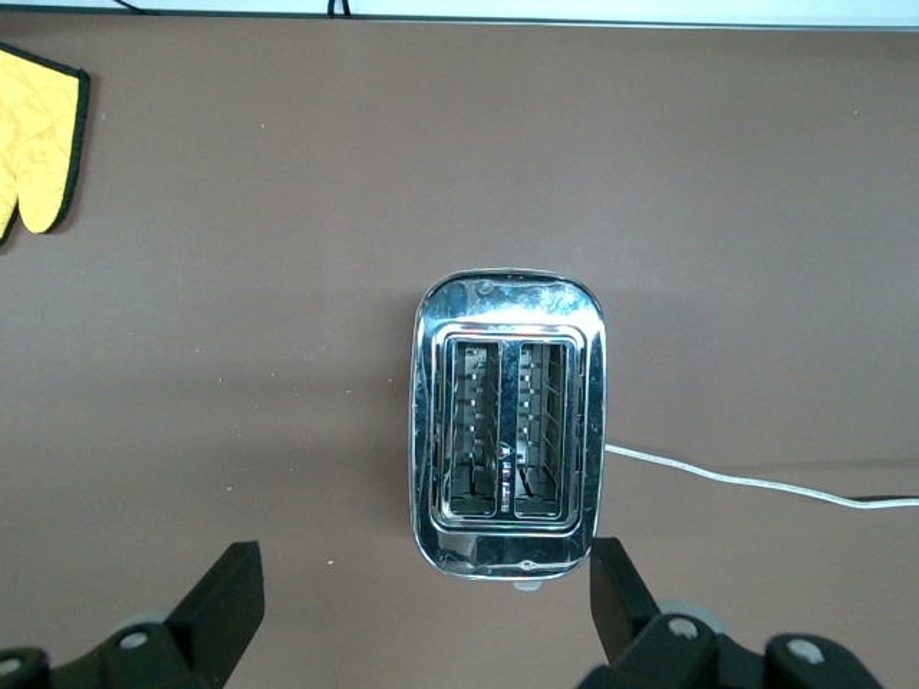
The true length of the toaster, not its pixel size, is 0.246 metres.
The toaster measures 0.154 metres across.
From the viewpoint of this photo, the toaster is 0.441 metres away.
